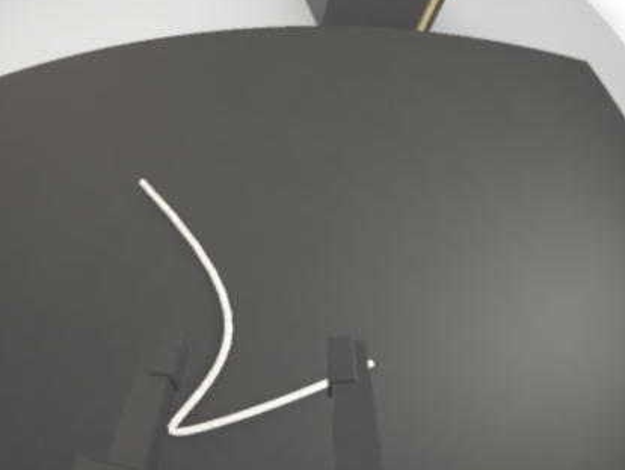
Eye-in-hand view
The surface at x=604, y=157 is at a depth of 0.561 m.
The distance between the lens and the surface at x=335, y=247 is 0.385 m.
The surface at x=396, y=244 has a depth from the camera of 0.399 m.
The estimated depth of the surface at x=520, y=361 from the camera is 0.369 m.
